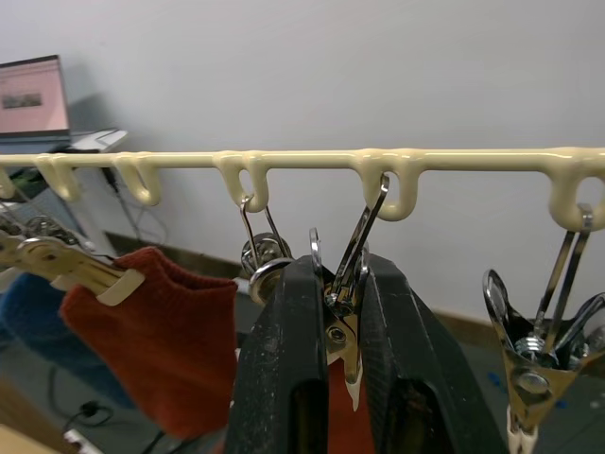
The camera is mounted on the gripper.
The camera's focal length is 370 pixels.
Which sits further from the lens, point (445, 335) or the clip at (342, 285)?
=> the clip at (342, 285)
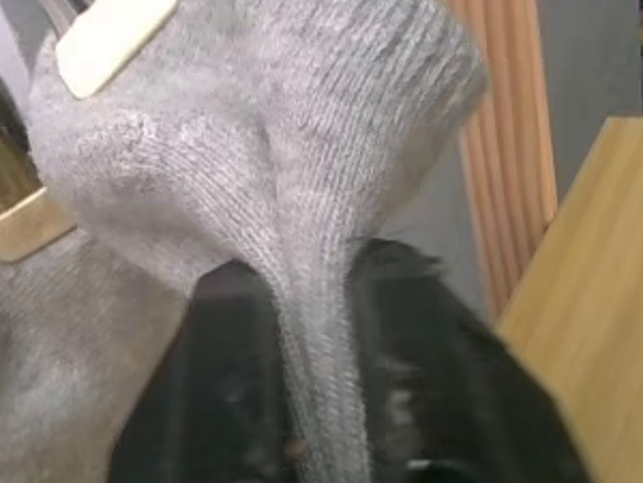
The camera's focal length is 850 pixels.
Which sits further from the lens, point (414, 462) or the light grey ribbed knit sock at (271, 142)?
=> the light grey ribbed knit sock at (271, 142)
